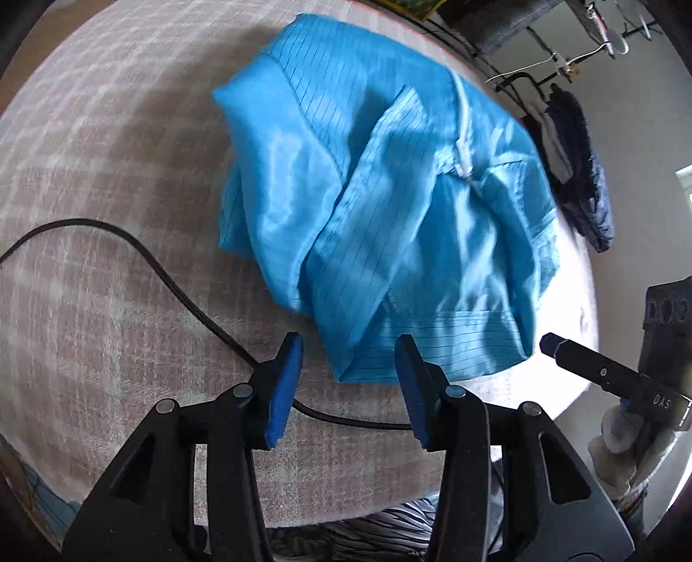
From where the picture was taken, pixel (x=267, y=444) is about 0.06m away.
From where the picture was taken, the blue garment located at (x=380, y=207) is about 0.13m away.
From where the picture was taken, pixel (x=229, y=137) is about 0.14m away.
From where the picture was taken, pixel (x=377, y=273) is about 0.12m away.
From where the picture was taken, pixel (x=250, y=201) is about 0.09m away.
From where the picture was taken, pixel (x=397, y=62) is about 0.15m away.
